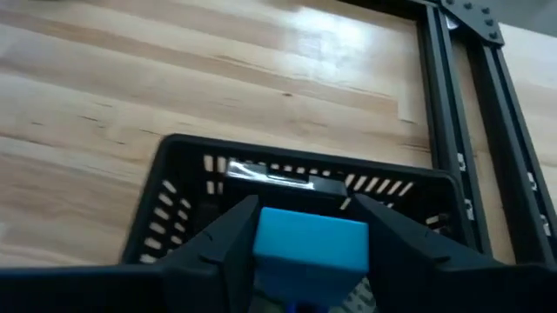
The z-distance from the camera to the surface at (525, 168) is 20.7 cm.
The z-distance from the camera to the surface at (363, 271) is 8.3 cm.
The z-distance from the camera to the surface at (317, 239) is 8.7 cm.
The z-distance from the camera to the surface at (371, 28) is 28.7 cm.
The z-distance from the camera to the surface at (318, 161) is 14.2 cm.
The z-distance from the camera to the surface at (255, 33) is 25.6 cm.
